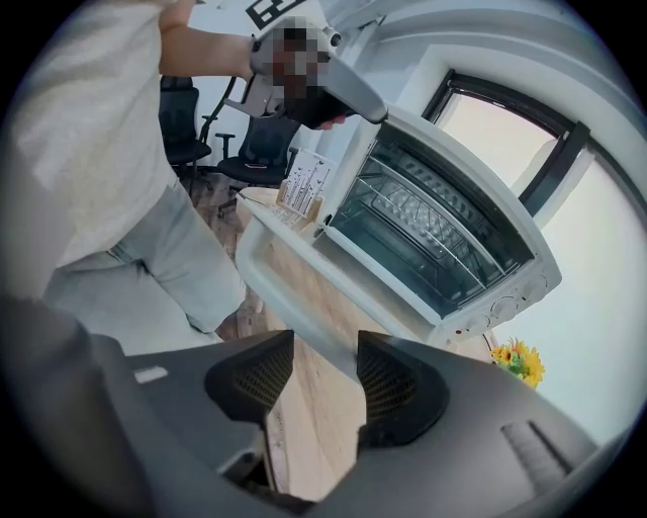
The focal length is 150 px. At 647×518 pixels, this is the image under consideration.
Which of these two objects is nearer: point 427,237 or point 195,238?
point 195,238

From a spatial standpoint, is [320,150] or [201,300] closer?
[201,300]

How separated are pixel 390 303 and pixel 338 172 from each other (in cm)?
26.2

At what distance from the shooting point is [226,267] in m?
0.313

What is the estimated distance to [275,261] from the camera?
251 millimetres

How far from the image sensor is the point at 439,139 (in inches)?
5.41

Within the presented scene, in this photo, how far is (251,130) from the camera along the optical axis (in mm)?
1096

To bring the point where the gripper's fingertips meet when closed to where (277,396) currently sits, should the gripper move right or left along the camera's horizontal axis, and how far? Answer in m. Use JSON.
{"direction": "left", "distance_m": 0.024}

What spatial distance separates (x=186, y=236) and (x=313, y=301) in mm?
243

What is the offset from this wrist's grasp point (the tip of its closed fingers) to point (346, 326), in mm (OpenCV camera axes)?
(39, 55, 118)

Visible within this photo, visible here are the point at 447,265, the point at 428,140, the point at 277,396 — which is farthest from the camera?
the point at 447,265

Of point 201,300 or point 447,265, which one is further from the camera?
point 447,265

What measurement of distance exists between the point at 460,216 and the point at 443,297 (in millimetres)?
231

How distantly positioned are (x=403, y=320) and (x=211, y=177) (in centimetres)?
219.2

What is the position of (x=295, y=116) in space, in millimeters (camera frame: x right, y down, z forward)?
(-38, -177, 150)

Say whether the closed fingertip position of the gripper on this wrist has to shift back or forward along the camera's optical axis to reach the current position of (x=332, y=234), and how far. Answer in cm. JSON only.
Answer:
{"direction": "forward", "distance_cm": 20.7}

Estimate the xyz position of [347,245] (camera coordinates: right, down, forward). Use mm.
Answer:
(45, -24, 308)

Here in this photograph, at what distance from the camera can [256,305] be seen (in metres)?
0.876

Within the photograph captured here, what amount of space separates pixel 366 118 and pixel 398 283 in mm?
275

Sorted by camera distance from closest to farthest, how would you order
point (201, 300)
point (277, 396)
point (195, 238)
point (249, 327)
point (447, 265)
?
point (277, 396) → point (195, 238) → point (201, 300) → point (447, 265) → point (249, 327)

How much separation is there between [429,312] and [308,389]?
26.5cm

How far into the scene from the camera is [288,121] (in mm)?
1147

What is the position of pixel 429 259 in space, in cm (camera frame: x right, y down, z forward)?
(32.6, 0.8, 42.4)

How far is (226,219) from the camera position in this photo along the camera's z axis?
118.4cm

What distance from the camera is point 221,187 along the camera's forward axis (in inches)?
54.84

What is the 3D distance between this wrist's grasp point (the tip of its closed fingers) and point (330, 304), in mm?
138

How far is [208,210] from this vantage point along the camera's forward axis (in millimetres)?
1153
